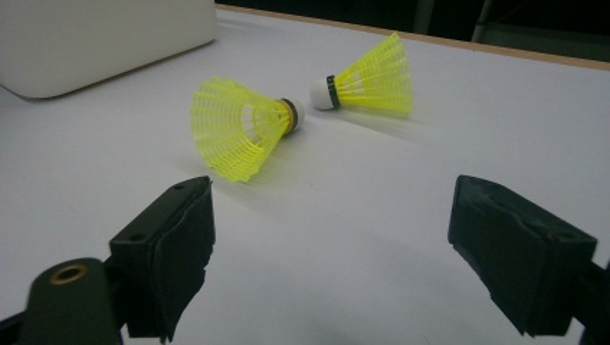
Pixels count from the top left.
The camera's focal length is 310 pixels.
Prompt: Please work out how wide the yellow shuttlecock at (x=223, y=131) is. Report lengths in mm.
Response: It measures about 60 mm.

